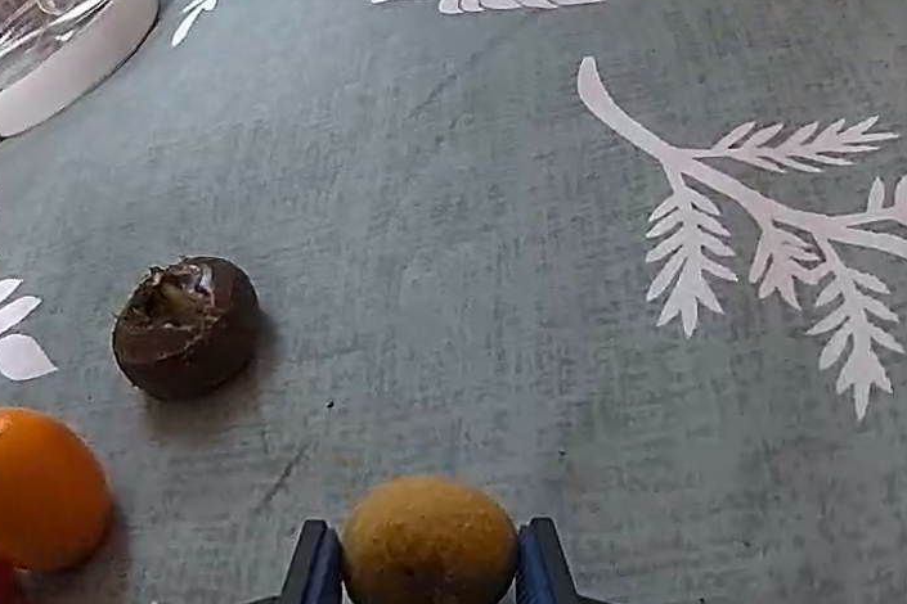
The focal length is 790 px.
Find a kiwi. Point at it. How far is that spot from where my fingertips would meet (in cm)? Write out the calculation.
Where the fingertips would meet: pixel (435, 559), depth ≈ 12.9 cm
Kiwi: pixel (430, 555), depth ≈ 11.1 cm
Ahead = object depth - fingertip depth = 11.1 - 12.9 = -1.8 cm
Right of the fingertips ≈ -0.1 cm
Down from the fingertips ≈ -0.6 cm
Total distance = sqrt(ahead^2 + right^2 + down^2) = sqrt((-1.8)^2 + (-0.1)^2 + (-0.6)^2) = 1.9 cm
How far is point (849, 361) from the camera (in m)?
0.139
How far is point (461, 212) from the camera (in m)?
0.208
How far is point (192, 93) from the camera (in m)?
0.321
